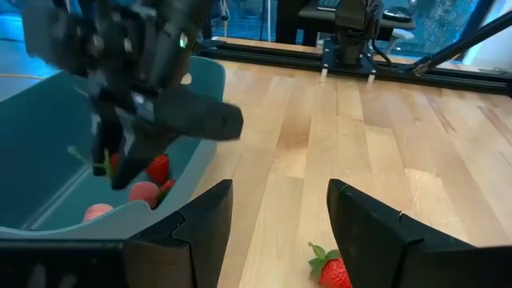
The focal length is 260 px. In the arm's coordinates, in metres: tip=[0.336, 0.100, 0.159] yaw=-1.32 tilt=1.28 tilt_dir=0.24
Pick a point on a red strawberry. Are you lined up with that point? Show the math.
Red strawberry: at (157, 170)
Spot straight below the gripper: below the image
Error right in the image ≈ -0.132 m
Error up in the image ≈ 0.165 m
Image right, in the arm's axes = (cos(yaw), sin(yaw)) = (cos(-1.32), sin(-1.32)) = (0.248, -0.969)
Image up, in the arm's axes = (-sin(yaw), cos(yaw)) = (0.969, 0.248)
Move = error right * image right + error up * image up = -0.132 * (0.248, -0.969) + 0.165 * (0.969, 0.248) = (0.127, 0.169) m
Target = tip + move = (0.336, 0.100) + (0.127, 0.169) = (0.463, 0.269) m
Length of the move = sqrt(0.127^2 + 0.169^2) = 0.211 m
Lined up (within 0.02 m)? 0.211 >= 0.02, so no
